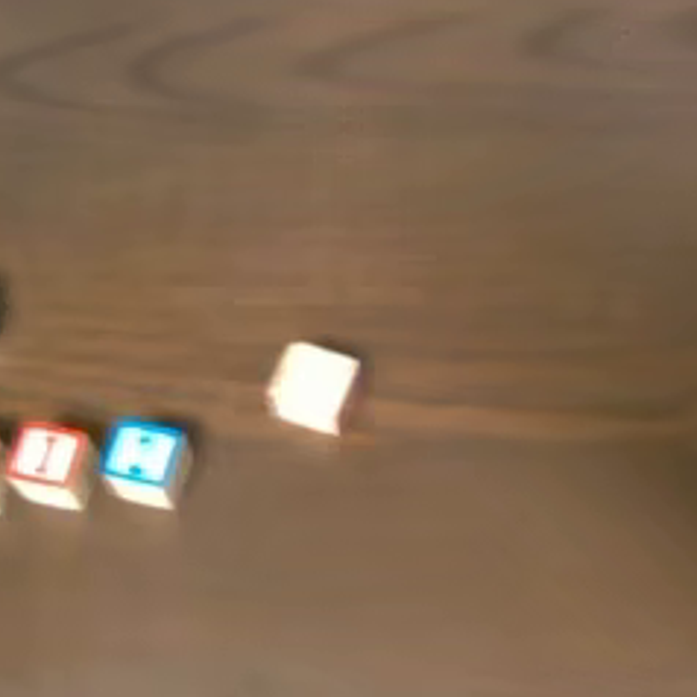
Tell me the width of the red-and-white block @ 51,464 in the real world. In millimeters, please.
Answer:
About 37 mm
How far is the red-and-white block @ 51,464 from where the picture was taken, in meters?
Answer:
About 0.440 m
